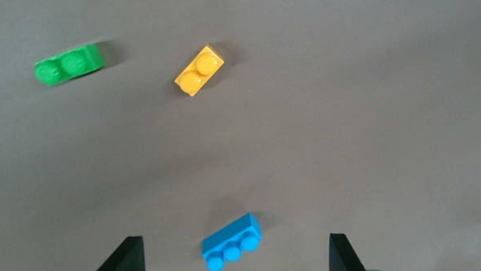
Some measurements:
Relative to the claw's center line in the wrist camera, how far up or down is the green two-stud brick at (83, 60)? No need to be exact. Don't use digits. up twelve centimetres
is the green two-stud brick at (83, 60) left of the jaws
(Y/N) Y
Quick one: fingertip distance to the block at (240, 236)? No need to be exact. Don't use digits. thirty-five centimetres
